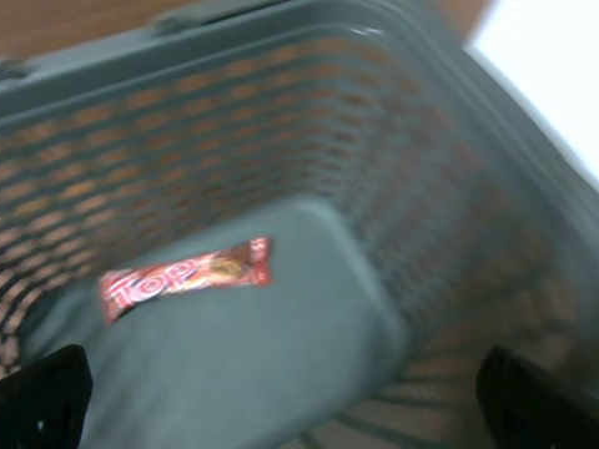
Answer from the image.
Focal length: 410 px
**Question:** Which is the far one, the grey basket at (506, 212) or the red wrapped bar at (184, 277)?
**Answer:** red wrapped bar

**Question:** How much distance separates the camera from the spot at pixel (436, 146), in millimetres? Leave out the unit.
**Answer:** 288

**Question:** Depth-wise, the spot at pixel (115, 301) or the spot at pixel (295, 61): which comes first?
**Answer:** spot at pixel (295, 61)

